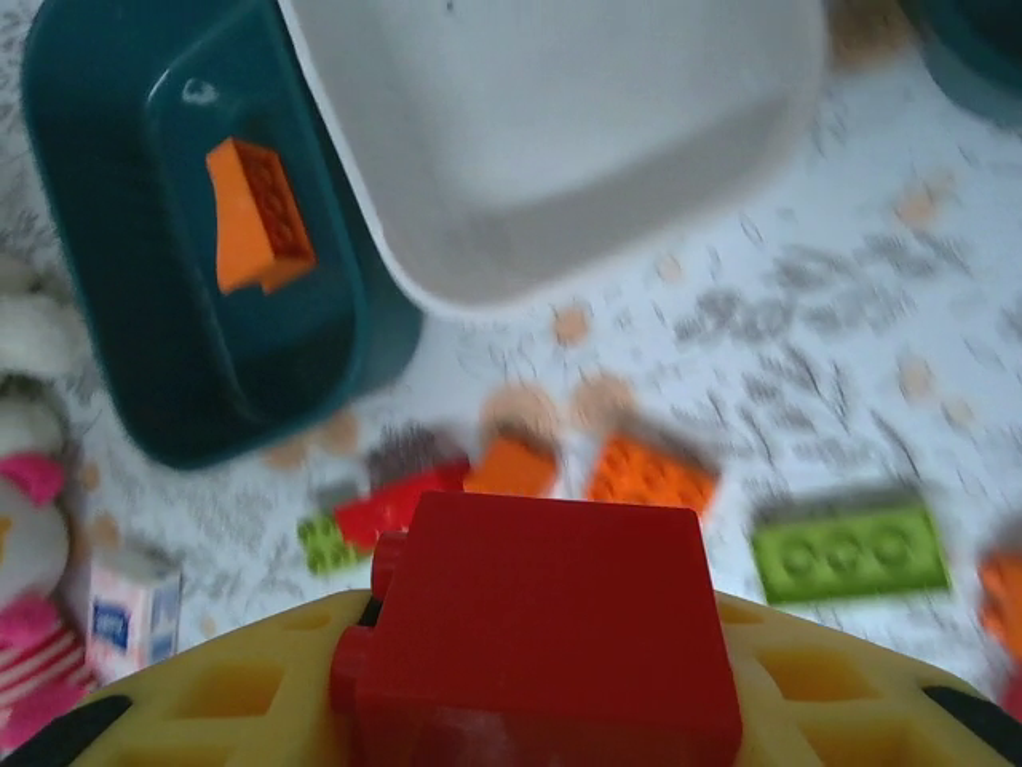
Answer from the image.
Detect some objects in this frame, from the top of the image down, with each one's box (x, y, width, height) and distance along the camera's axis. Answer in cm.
- dark teal plastic bin: [22, 0, 400, 468], 34.4 cm
- white plastic bin: [279, 0, 548, 318], 28.1 cm
- orange toy brick: [206, 139, 110, 155], 29.8 cm
- plush toy: [0, 254, 94, 502], 40.4 cm
- orange toy brick: [586, 435, 131, 83], 25.4 cm
- orange toy brick: [463, 436, 94, 61], 27.4 cm
- green toy brick: [752, 502, 198, 102], 22.6 cm
- green toy brick: [297, 515, 70, 60], 31.9 cm
- small white box: [86, 548, 94, 136], 37.3 cm

